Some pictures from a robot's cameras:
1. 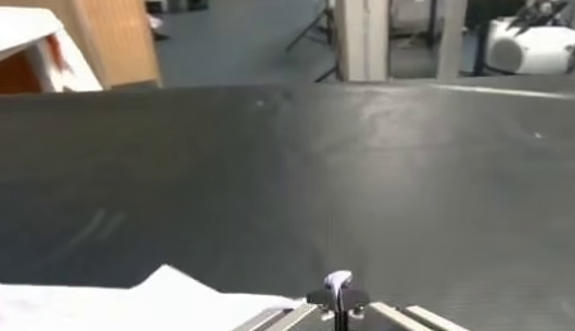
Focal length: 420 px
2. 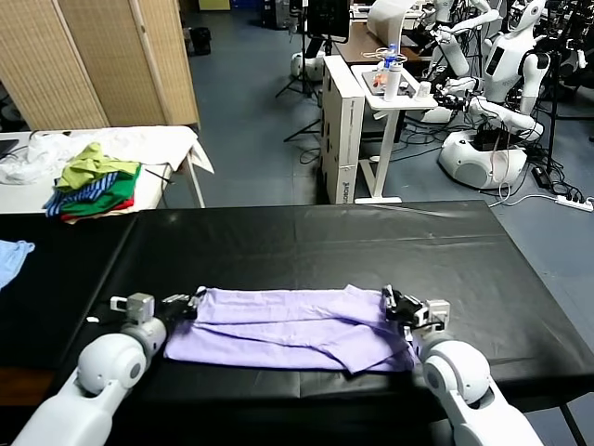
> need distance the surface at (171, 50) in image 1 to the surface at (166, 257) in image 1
139.2 inches
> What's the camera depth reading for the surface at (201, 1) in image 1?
191.1 inches
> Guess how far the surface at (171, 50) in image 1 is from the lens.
140.6 inches
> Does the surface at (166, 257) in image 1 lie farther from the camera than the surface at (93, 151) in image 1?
no
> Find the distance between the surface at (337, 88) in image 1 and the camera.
19.8 inches
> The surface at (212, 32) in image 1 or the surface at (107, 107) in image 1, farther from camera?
the surface at (212, 32) in image 1
